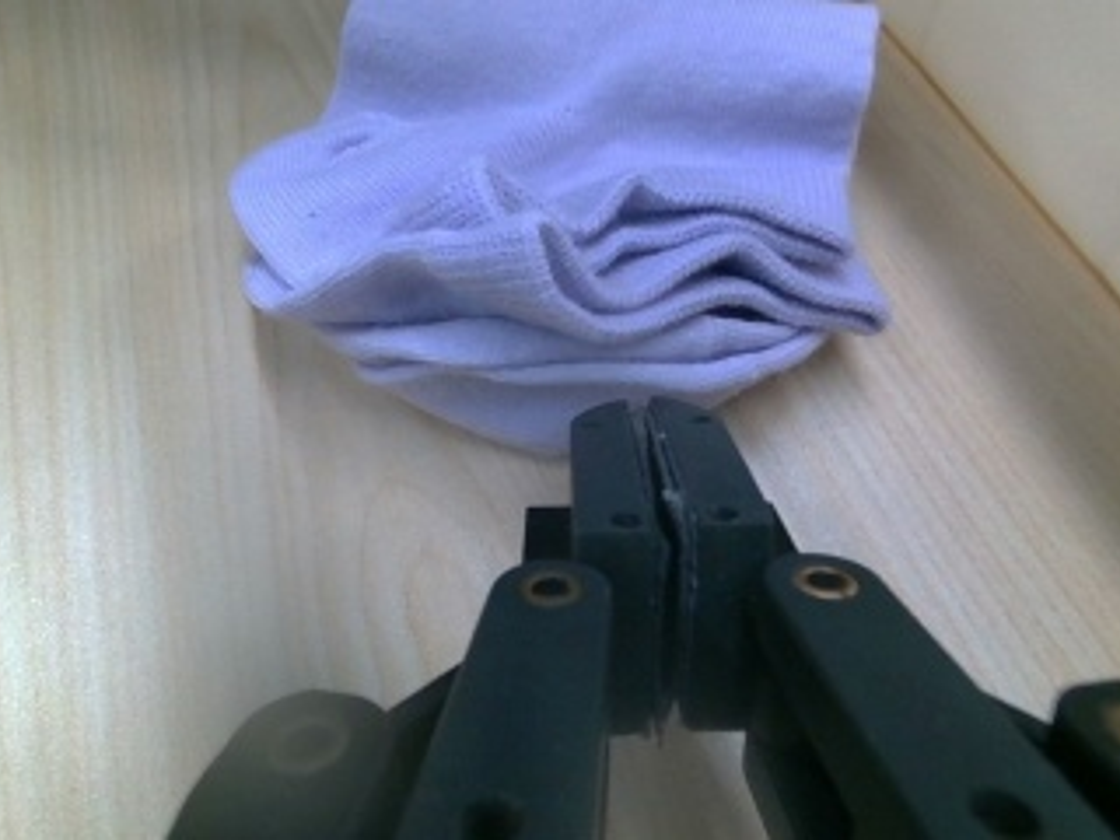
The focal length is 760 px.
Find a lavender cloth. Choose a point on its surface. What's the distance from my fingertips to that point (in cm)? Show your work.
Where the fingertips would meet: pixel (633, 463), depth ~ 11.2 cm
Lavender cloth: pixel (544, 222), depth ~ 8.6 cm
Forward = object depth - fingertip depth = 8.6 - 11.2 = -2.6 cm
Right of the fingertips ~ -1.2 cm
Down from the fingertips ~ -2.9 cm
Straight-line distance = sqrt(forward**2 + right**2 + down**2) = sqrt((-2.6)**2 + (-1.2)**2 + (-2.9)**2) = 4.1 cm
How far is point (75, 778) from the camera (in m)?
0.10
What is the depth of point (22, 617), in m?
0.11
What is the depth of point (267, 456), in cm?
12.4
